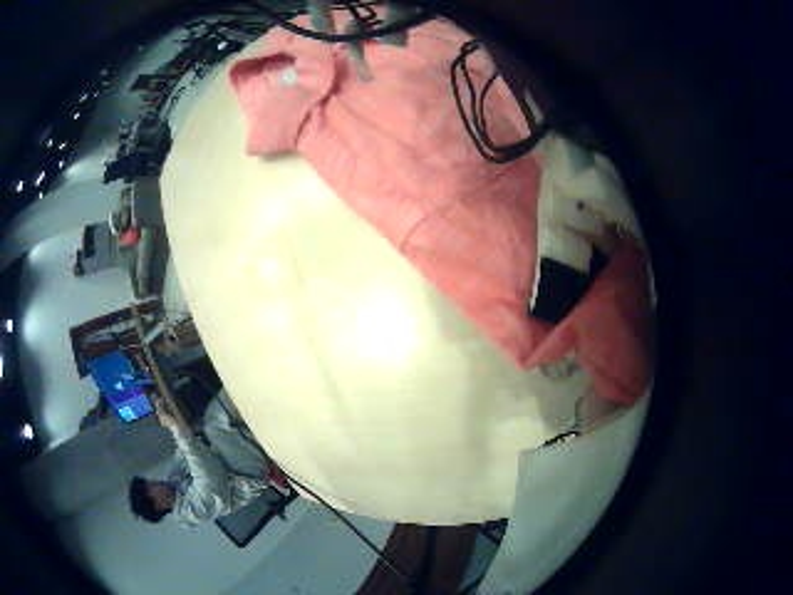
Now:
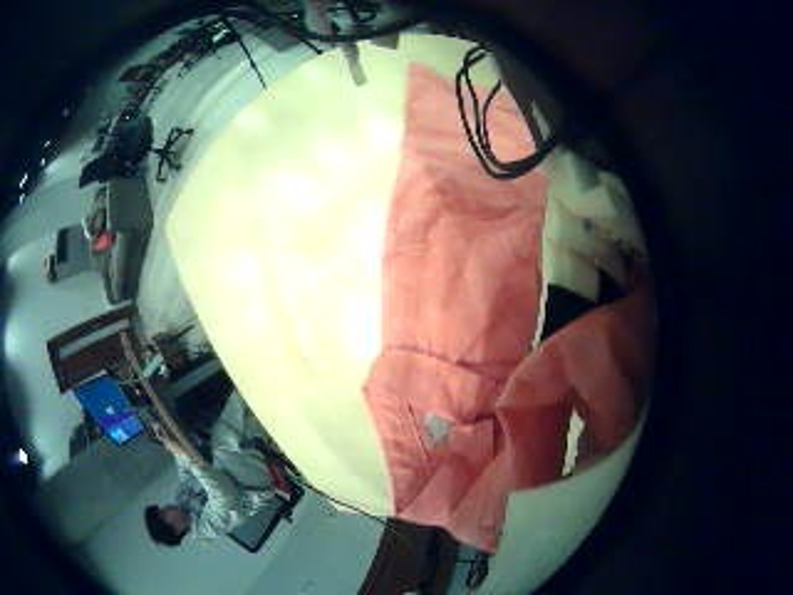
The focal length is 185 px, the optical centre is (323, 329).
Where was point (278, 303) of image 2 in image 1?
[206, 182]
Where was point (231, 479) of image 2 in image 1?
[220, 460]
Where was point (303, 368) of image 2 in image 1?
[217, 238]
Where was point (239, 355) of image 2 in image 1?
[185, 260]
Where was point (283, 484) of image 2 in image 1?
[280, 477]
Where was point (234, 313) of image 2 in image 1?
[184, 216]
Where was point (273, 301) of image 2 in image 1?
[203, 183]
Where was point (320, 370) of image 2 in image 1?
[227, 230]
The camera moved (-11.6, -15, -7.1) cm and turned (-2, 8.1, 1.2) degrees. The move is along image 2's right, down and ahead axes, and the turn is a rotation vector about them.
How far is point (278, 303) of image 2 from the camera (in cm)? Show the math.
Match in image 1: (206, 182)
Lens distortion: too large to triangulate
Depth by eye ≈ 20.3 cm
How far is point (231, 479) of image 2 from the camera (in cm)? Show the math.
Match in image 1: (220, 460)
Lens distortion: too large to triangulate
Depth by eye ≈ 76.2 cm
